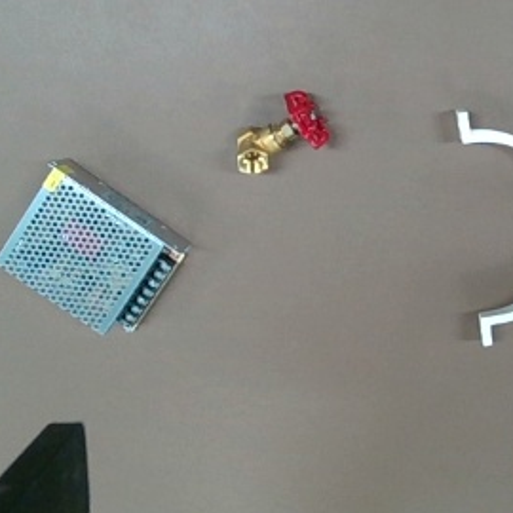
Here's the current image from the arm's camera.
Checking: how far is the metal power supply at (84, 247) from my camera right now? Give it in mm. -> 609 mm from the camera.
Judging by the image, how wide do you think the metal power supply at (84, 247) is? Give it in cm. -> About 12.5 cm across.
